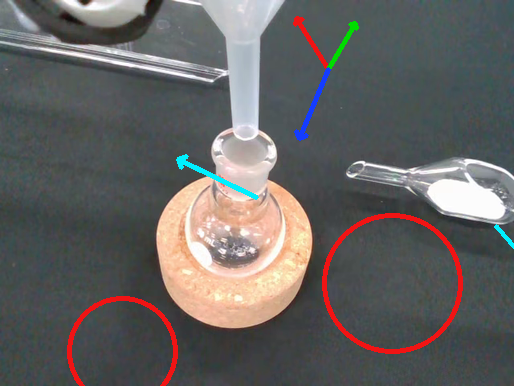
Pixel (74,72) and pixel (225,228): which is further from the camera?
pixel (74,72)
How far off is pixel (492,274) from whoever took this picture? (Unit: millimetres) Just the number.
282
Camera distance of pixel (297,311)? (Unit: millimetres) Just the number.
258
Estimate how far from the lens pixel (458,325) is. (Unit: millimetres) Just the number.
261
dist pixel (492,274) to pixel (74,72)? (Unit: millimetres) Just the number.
304
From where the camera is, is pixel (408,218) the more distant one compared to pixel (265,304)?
yes
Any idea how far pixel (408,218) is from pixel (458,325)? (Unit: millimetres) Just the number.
69
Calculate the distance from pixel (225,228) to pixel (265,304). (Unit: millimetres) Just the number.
41
